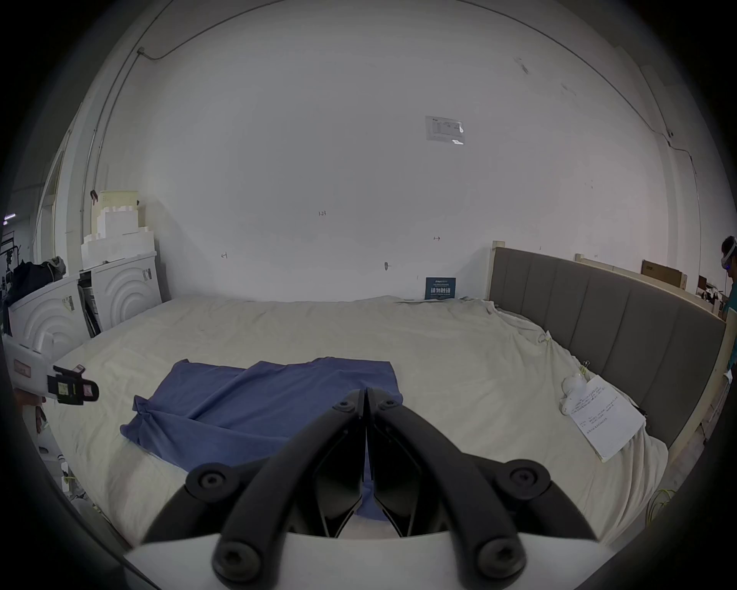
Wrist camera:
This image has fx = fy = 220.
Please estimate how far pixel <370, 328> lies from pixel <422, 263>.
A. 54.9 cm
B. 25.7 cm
A
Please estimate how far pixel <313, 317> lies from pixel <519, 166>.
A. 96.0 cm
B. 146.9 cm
B
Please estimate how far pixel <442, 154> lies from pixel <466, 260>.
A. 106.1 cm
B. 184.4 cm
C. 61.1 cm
C
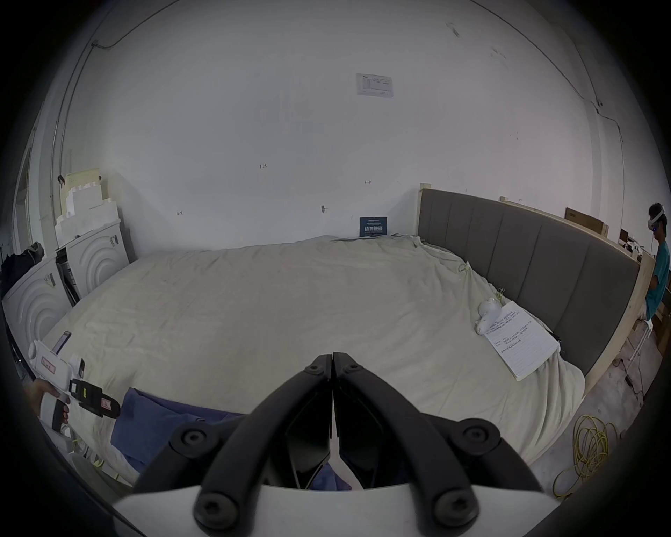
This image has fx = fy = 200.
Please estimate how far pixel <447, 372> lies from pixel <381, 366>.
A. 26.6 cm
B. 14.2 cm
B
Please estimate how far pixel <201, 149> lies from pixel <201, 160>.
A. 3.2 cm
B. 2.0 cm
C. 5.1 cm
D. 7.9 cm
D
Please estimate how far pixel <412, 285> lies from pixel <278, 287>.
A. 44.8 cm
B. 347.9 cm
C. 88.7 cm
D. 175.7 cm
A
